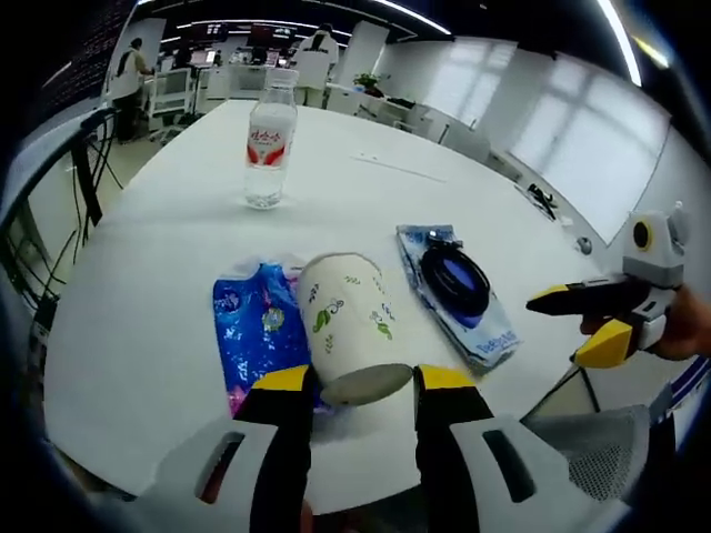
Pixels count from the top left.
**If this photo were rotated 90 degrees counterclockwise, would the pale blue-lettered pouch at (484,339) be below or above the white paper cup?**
above

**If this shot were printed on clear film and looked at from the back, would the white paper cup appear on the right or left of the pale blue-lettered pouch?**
right

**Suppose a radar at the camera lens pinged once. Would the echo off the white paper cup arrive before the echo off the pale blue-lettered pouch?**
yes

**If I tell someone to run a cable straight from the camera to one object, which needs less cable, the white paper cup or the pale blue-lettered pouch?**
the white paper cup

